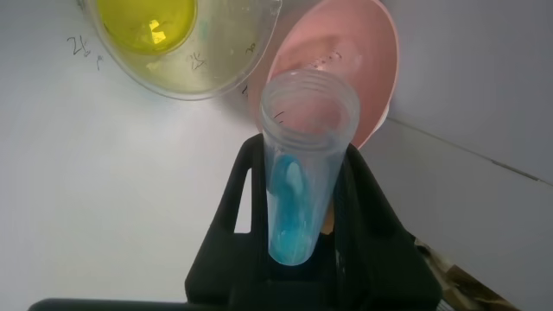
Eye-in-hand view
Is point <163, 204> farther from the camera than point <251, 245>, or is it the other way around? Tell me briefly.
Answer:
point <163, 204>
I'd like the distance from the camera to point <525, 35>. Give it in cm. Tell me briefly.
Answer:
Point <525, 35> sits about 22.3 cm away.
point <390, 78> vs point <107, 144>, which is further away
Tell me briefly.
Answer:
That's point <390, 78>.
